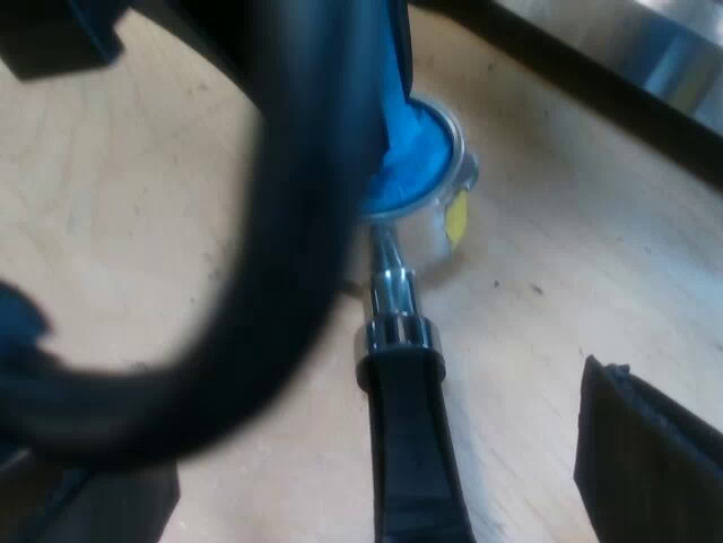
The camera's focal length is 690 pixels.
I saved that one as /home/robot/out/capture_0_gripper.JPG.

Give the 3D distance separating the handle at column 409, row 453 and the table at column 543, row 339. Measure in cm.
6.7
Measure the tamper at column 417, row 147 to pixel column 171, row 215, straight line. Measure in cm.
10.0
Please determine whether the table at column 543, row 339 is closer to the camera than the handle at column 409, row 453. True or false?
false
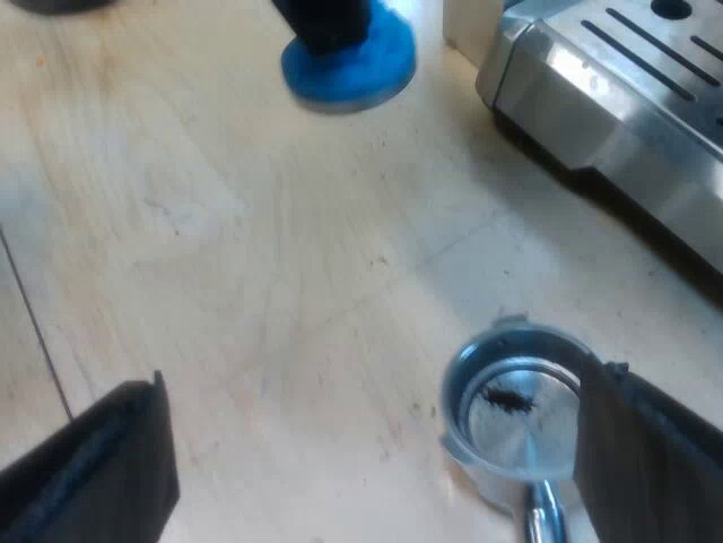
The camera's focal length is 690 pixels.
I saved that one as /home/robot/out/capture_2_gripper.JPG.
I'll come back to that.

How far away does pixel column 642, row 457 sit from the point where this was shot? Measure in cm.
9.0
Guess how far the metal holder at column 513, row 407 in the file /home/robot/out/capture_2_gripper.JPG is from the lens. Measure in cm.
26.2
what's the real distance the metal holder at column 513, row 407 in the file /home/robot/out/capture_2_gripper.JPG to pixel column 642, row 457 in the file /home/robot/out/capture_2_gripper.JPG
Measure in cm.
17.4
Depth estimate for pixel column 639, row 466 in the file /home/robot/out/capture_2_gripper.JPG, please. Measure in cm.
9.1
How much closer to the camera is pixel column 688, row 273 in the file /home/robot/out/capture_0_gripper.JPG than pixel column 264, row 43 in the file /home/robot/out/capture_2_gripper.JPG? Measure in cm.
18.6
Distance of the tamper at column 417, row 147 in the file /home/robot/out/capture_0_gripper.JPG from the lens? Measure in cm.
20.4
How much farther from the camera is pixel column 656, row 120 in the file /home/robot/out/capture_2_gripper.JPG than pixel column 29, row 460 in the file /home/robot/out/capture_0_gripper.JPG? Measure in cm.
20.4
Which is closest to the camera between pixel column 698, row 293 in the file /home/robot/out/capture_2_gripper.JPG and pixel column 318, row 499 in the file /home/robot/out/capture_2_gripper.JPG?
pixel column 318, row 499 in the file /home/robot/out/capture_2_gripper.JPG
